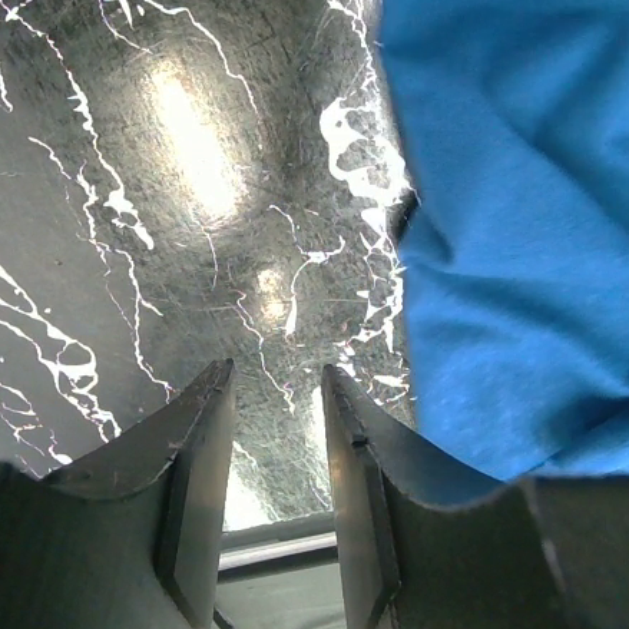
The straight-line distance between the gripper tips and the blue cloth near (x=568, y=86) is 14 centimetres.
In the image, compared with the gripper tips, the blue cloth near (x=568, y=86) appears higher.
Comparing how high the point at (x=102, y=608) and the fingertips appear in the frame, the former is lower.
